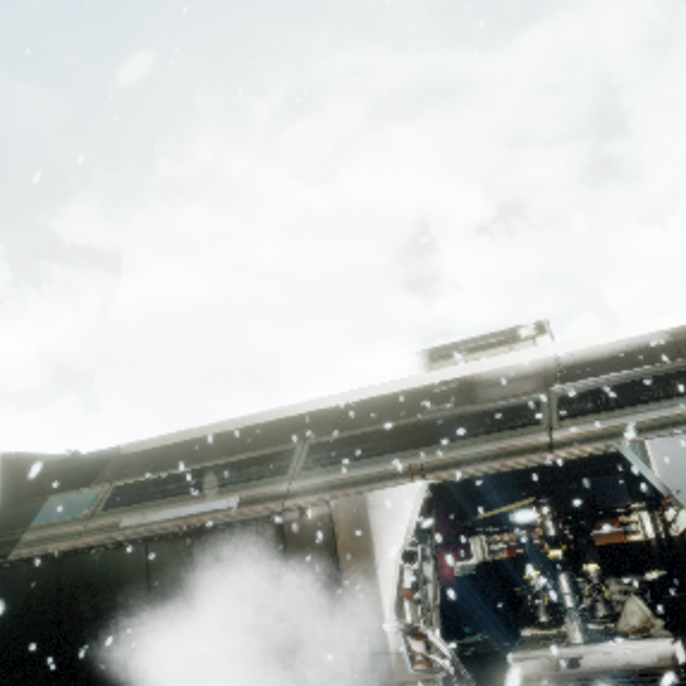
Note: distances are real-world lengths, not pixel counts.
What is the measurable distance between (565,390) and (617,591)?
7493 mm

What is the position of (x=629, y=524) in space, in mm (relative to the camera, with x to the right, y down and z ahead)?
(5694, 3431, 16730)

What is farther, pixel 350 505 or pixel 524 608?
pixel 524 608

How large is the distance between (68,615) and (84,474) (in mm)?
3940

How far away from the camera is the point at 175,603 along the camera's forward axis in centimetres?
1091

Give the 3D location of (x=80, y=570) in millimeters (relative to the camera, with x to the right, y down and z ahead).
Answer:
(-3777, 3103, 11672)

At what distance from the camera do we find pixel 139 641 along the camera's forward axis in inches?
436

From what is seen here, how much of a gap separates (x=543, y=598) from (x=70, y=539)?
8.69 metres

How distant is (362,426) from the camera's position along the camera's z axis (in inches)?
493

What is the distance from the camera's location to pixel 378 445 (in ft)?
51.9

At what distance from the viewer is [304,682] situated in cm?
1027

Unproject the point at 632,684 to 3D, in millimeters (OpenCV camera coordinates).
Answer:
(4475, 5132, 13615)

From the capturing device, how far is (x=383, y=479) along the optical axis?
10.3 meters

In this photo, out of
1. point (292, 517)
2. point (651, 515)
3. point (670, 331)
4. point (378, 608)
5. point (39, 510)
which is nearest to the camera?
point (378, 608)

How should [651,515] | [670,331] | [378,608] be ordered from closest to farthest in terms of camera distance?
[378,608] → [670,331] → [651,515]

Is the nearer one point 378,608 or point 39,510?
point 378,608

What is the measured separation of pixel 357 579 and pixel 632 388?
6676 mm

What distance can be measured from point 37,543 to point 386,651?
621cm

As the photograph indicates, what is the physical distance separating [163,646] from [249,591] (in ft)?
4.81

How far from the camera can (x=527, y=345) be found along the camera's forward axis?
596 inches

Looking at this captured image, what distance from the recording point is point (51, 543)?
12.5 m

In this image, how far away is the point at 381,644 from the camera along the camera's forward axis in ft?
30.6

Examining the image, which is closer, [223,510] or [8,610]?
[223,510]
